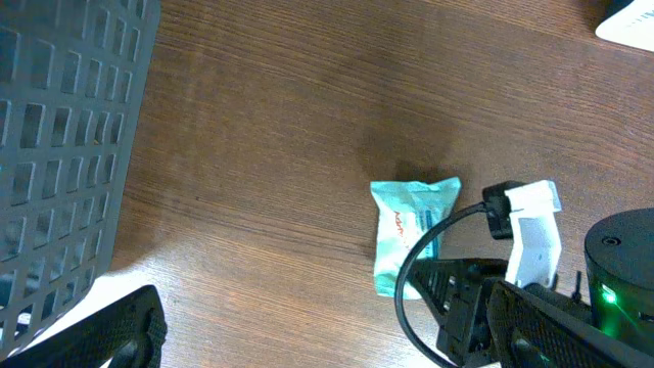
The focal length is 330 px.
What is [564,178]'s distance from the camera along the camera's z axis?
0.33 m

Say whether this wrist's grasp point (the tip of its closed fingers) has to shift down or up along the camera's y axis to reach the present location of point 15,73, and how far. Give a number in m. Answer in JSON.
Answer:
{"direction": "up", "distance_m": 0.095}

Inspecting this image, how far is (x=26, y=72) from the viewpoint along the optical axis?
0.614 ft

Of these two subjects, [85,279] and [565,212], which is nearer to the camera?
[85,279]

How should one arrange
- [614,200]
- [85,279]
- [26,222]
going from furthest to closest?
1. [614,200]
2. [85,279]
3. [26,222]

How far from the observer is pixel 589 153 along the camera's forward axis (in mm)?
331

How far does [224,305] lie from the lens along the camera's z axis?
362 mm

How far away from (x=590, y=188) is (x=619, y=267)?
0.24 meters

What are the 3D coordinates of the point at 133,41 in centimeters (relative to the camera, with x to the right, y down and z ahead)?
(-17.4, -12.8, 29.3)

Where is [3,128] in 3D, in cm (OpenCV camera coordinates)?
(-18.0, -3.1, 18.2)

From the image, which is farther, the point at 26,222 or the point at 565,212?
the point at 565,212

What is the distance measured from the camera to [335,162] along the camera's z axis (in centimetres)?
34.1

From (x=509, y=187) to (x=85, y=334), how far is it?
250 millimetres

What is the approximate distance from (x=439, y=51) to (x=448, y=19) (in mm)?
31

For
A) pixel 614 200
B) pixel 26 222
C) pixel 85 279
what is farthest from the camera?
pixel 614 200

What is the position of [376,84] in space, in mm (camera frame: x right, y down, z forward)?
(48, -101, 332)

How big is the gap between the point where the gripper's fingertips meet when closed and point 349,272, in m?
0.27

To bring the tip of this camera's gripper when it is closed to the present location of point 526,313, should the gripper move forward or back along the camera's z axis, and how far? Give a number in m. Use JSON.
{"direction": "back", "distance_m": 0.018}

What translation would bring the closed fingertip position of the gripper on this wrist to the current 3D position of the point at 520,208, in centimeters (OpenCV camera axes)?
(13.5, -1.8, 13.5)

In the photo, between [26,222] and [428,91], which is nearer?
[26,222]

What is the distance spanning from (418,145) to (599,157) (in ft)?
0.60

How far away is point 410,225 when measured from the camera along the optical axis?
311mm

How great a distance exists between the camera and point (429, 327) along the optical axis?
35.6 centimetres

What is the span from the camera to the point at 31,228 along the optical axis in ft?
0.72

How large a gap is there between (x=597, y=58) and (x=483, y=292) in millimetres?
272

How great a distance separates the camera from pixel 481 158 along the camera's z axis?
13.21 inches
